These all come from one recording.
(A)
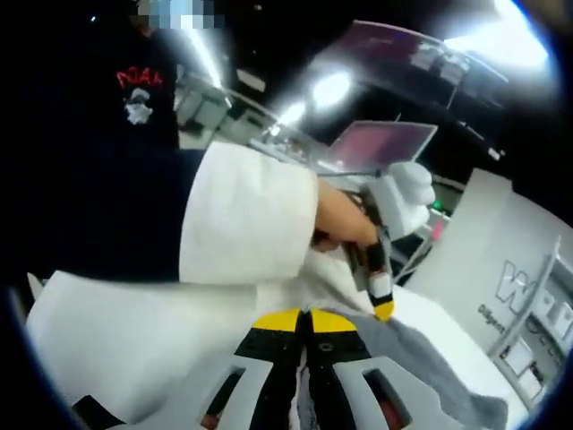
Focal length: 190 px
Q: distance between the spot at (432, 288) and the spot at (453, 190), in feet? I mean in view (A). The spot at (453, 190) lies at a distance from the spot at (432, 288) of about 6 ft.
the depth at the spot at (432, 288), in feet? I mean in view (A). The spot at (432, 288) appears at a camera distance of 6 ft.
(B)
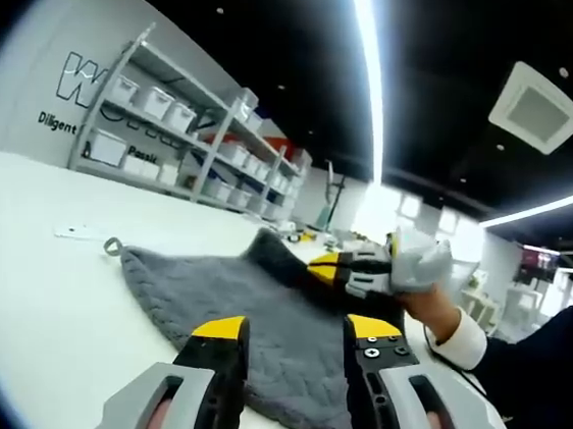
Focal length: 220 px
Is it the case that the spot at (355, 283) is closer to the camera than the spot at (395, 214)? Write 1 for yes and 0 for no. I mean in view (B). 1
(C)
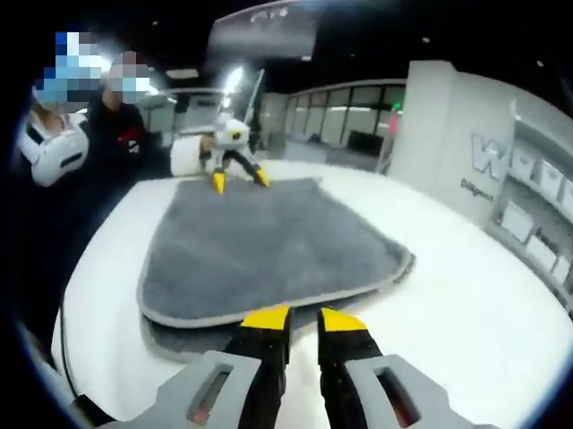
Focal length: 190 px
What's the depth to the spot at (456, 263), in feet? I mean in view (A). Looking through the camera, the spot at (456, 263) is about 6 ft away.
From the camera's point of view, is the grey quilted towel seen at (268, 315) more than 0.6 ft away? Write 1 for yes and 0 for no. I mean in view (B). 1
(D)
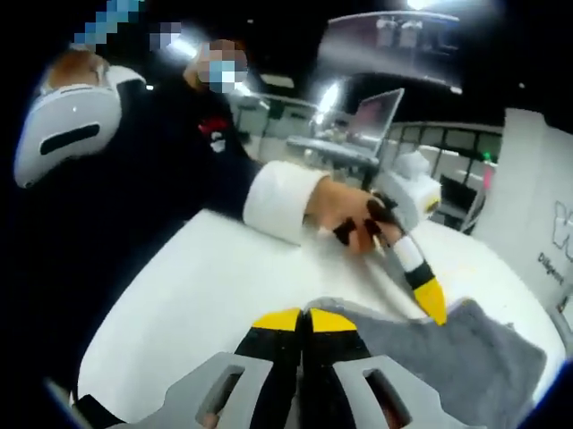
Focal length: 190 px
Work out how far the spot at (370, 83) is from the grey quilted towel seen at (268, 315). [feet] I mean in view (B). The estimated distance from the grey quilted towel seen at (268, 315) to the spot at (370, 83) is 8 ft.
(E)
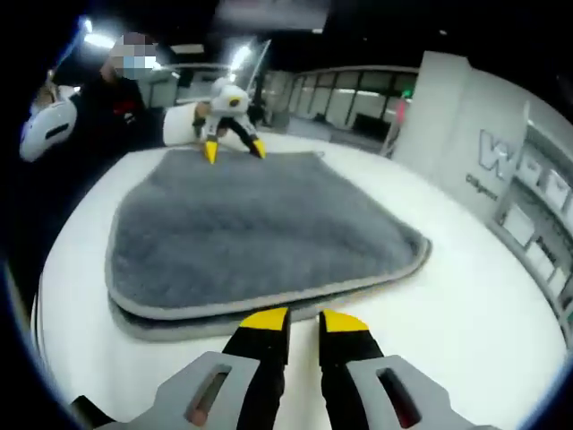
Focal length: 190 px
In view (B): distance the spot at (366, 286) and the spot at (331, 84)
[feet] The distance separating the spot at (366, 286) and the spot at (331, 84) is roughly 10 ft.
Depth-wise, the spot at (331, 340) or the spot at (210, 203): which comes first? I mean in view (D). Of the spot at (331, 340) and the spot at (210, 203), the one in front from the camera's view is the spot at (331, 340).
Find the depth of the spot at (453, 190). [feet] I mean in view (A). The camera is separated from the spot at (453, 190) by 9 ft.
